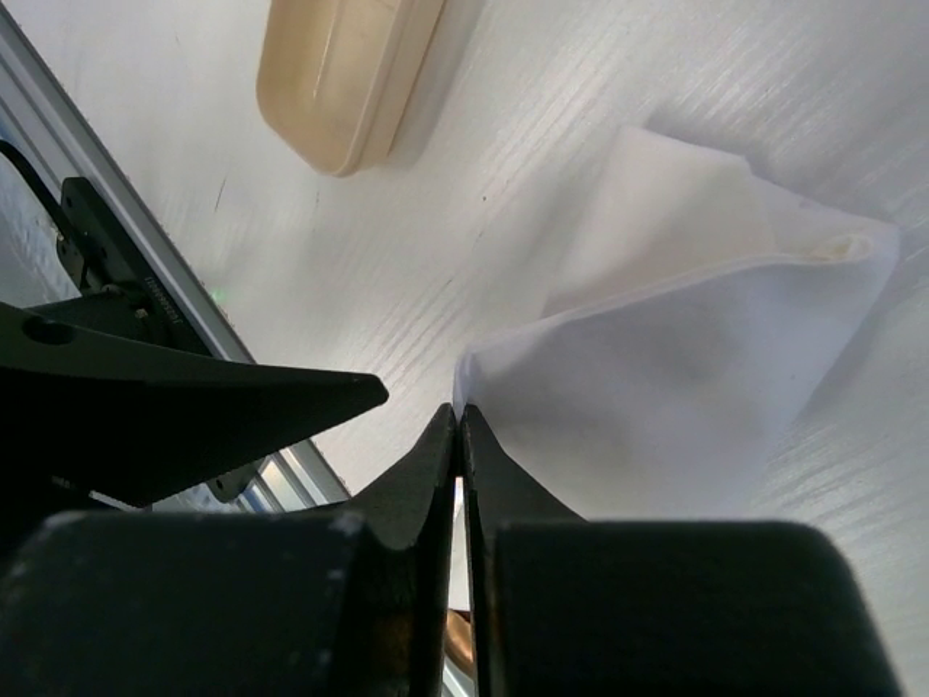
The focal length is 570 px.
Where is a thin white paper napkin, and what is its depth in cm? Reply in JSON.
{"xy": [711, 291], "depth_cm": 12.3}
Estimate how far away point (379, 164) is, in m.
0.193
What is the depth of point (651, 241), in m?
0.142
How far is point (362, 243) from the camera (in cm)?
20.9
